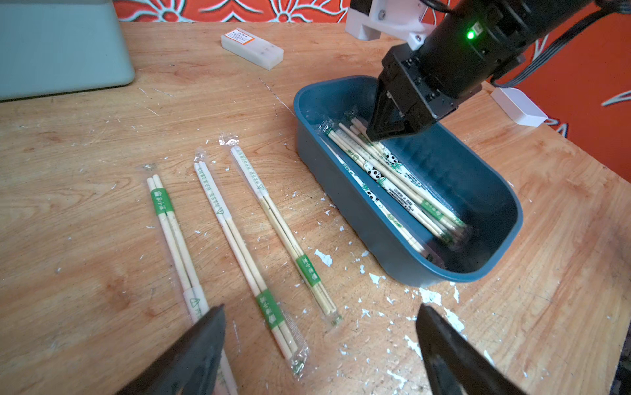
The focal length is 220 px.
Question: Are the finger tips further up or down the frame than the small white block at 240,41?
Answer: down

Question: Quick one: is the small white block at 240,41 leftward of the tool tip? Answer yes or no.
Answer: yes

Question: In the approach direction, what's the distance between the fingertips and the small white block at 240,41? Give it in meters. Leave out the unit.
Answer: 0.379

